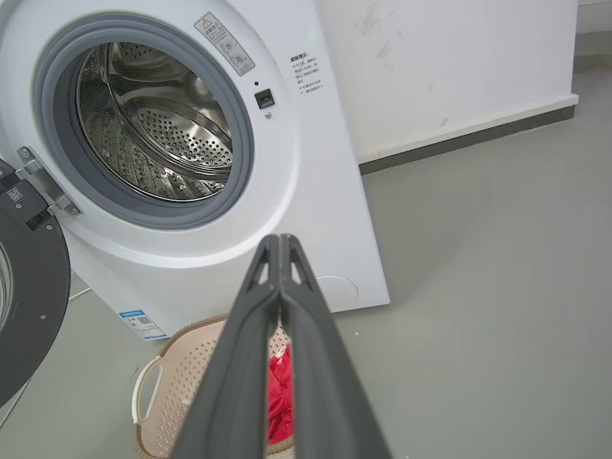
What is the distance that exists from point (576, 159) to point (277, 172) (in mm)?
856

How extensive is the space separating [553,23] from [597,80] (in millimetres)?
449

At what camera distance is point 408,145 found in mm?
1064

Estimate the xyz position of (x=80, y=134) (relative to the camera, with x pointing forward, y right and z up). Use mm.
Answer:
(513, -399, 168)

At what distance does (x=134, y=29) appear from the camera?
0.374m

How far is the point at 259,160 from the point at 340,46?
1.967 ft

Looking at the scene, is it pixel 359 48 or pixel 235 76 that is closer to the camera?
pixel 235 76

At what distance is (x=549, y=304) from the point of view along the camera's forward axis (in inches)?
23.79

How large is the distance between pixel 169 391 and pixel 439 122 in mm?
1037

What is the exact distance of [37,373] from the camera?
86.2 cm

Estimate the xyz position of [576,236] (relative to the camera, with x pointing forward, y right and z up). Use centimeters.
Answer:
(69.9, 56.3, -1.4)

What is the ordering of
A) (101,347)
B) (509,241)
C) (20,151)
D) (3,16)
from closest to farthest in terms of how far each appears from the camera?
(3,16)
(20,151)
(509,241)
(101,347)

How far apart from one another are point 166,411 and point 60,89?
0.563m

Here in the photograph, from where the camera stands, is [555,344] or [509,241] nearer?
[555,344]

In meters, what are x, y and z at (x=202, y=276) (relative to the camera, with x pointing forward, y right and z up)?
(0.621, -0.211, -0.095)

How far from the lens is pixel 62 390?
78.1 centimetres

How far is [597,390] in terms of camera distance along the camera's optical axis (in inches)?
19.02

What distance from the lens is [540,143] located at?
3.207ft

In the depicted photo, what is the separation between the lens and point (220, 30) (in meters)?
0.378

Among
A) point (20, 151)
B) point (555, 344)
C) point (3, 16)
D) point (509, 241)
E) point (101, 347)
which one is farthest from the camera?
point (101, 347)

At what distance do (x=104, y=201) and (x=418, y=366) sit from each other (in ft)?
2.114

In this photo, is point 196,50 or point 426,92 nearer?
point 196,50

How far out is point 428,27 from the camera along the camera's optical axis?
2.870 feet
